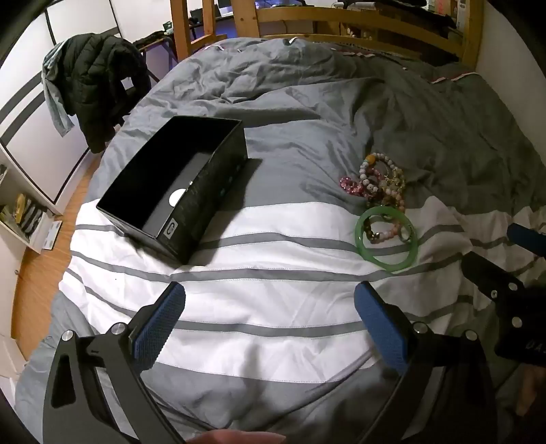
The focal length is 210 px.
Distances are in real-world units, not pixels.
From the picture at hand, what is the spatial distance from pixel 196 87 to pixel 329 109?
0.297m

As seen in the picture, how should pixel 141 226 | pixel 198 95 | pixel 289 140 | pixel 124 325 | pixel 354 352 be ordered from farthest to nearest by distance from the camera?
pixel 198 95 > pixel 289 140 > pixel 141 226 > pixel 354 352 > pixel 124 325

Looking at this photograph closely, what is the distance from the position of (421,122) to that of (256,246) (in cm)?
37.9

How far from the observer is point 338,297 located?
0.175 meters

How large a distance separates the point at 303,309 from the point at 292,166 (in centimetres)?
17.2

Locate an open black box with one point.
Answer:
(177, 184)

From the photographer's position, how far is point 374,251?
20.2cm

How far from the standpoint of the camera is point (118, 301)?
0.182m

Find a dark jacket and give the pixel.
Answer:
(99, 81)

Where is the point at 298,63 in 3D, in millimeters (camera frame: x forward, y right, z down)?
(326, 57, -328)

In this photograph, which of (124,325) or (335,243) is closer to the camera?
(124,325)

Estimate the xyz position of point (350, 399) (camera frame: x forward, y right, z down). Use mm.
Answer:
(121, 66, 142)

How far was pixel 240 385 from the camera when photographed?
13.7 centimetres

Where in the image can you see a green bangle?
[385, 237]

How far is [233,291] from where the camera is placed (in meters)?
0.180

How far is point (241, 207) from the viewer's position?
0.247 m

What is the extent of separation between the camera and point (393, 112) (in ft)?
1.013

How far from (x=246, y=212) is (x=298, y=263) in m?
0.087

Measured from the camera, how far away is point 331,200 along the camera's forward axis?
23.0 centimetres

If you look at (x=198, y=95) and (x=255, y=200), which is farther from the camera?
(x=198, y=95)
